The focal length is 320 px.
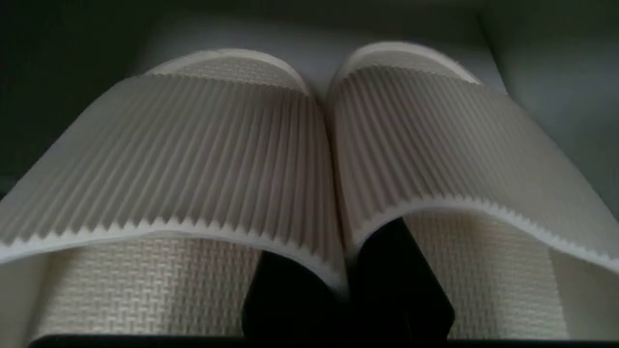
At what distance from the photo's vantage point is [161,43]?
227 mm

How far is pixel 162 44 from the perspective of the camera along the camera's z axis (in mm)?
227

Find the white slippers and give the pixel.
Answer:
(214,145)
